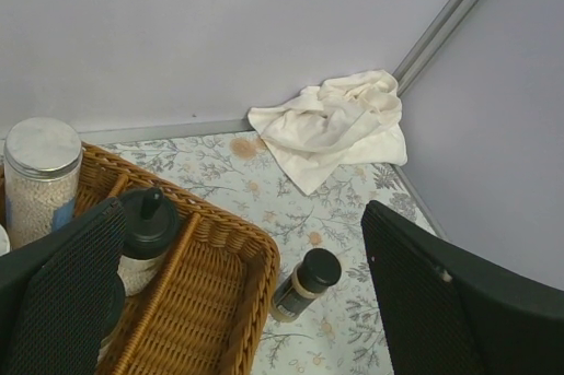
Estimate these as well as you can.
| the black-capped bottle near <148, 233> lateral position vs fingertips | 9 cm to the left |
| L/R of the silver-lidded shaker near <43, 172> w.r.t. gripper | left |
